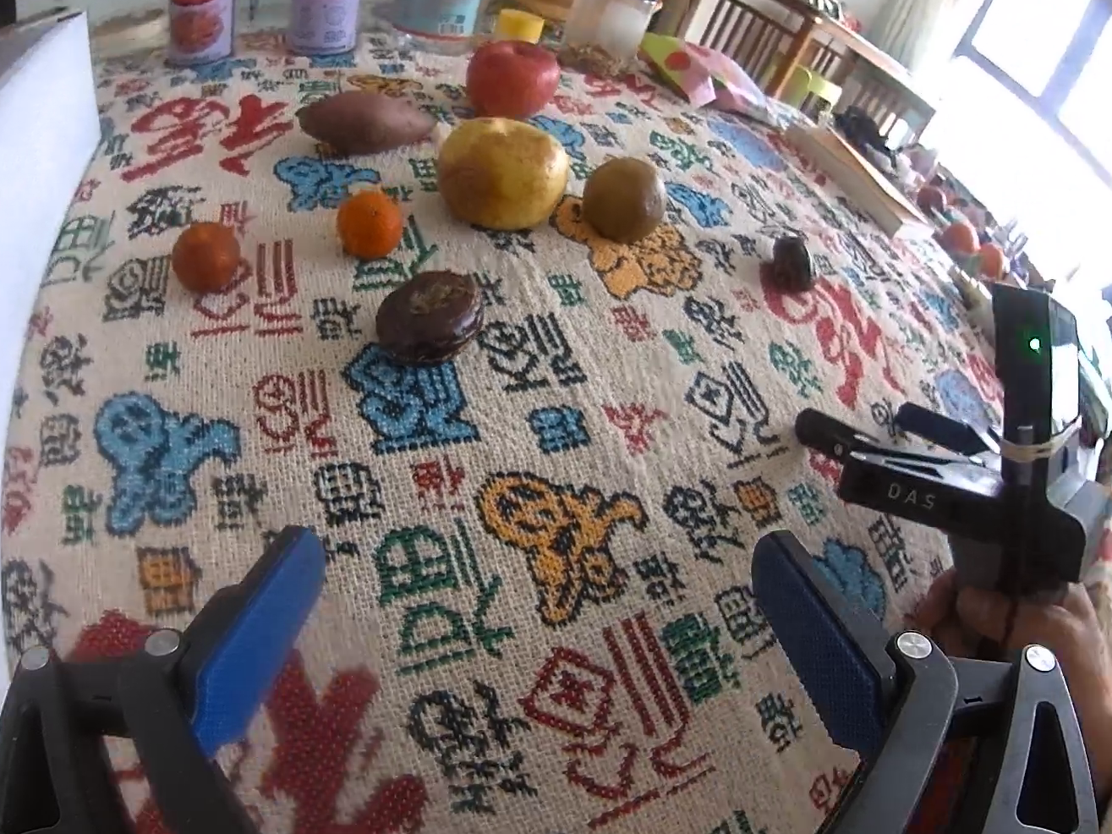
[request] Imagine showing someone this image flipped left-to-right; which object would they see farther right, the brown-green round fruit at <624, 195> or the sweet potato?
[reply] the sweet potato
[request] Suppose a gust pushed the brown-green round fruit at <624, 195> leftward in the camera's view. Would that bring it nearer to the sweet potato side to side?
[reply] yes
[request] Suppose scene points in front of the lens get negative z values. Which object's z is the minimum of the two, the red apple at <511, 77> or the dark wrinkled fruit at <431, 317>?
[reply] the red apple
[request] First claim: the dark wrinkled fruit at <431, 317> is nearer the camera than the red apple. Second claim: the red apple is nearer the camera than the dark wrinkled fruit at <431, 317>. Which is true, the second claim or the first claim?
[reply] the first claim
